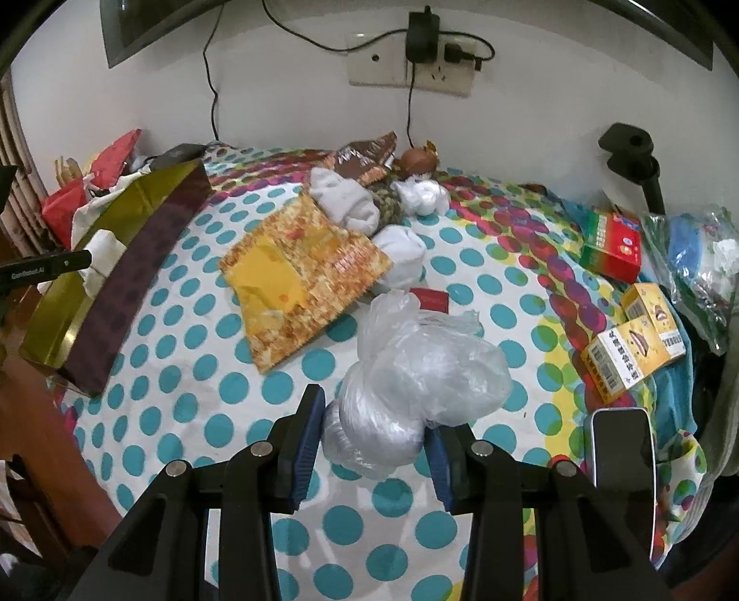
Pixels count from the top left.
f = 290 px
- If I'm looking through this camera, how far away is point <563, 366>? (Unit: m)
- about 0.191 m
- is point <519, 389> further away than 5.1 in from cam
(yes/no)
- yes
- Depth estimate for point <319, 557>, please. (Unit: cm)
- about 11.8 cm
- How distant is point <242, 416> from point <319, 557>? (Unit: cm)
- about 10.7 cm
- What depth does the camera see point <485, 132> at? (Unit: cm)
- about 33.5 cm
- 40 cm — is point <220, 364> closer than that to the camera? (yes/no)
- yes
